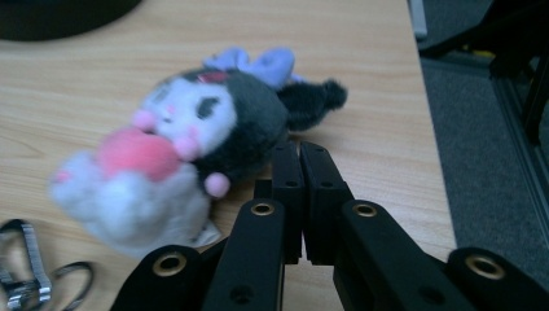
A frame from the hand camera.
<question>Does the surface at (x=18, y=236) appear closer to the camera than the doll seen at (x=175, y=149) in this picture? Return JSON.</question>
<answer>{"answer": false}</answer>
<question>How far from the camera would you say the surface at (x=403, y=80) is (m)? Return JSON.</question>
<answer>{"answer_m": 0.197}</answer>
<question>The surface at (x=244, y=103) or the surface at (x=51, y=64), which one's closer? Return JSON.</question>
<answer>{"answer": "surface at (x=244, y=103)"}</answer>
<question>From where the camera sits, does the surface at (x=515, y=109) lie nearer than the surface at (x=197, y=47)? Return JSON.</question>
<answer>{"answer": false}</answer>
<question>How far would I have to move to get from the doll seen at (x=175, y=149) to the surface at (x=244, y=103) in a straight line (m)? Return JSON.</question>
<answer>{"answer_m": 0.033}</answer>
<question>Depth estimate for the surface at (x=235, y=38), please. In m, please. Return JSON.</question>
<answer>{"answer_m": 0.226}</answer>
